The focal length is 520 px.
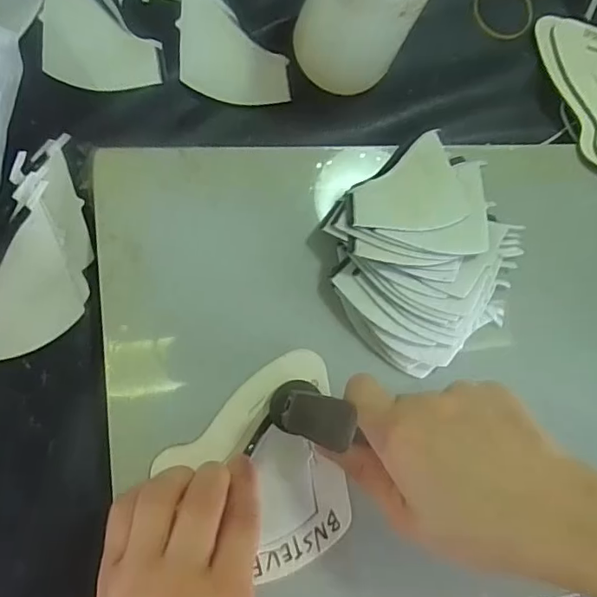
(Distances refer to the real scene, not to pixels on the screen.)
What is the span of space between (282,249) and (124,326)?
0.100 m

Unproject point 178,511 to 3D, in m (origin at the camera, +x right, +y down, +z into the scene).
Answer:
(-0.055, 0.098, 0.232)

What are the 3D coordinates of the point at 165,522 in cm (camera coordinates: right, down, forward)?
(-6.0, 10.1, 22.9)

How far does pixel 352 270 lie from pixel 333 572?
0.175 meters

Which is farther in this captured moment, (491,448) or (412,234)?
(412,234)

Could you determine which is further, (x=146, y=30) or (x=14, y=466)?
(x=146, y=30)

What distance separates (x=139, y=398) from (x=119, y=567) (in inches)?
3.36

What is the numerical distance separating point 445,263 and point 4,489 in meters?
0.277

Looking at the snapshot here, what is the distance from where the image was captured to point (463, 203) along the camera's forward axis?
0.312 m

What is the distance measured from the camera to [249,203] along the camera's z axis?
30.3 cm

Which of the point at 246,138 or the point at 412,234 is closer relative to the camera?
the point at 412,234

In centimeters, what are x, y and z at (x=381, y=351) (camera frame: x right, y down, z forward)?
(4.9, 3.1, 30.7)

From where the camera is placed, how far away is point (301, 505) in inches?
11.44

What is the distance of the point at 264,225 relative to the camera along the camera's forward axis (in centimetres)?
30.3

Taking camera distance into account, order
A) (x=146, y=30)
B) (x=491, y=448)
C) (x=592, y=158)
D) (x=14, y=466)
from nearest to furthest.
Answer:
(x=491, y=448) → (x=14, y=466) → (x=146, y=30) → (x=592, y=158)

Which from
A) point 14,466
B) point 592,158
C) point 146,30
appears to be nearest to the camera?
point 14,466

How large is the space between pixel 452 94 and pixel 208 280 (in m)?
0.218

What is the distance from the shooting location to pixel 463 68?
374mm

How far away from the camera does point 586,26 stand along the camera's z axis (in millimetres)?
386

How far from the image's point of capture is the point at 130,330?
28.4 cm

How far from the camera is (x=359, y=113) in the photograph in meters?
0.353

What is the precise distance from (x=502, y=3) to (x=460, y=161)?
14.2 cm

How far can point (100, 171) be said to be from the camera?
0.962 ft
